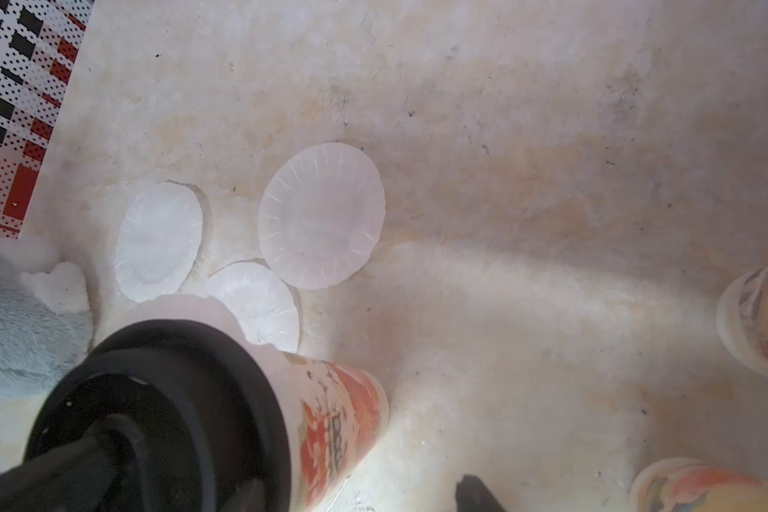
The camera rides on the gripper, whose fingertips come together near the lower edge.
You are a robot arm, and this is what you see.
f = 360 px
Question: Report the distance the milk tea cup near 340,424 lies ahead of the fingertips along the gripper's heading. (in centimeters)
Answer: 5.8 cm ahead.

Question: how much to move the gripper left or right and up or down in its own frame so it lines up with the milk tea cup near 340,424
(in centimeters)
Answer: Shift 0.8 cm left and 2.7 cm down.

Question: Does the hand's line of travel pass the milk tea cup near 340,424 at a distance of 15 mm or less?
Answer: nope

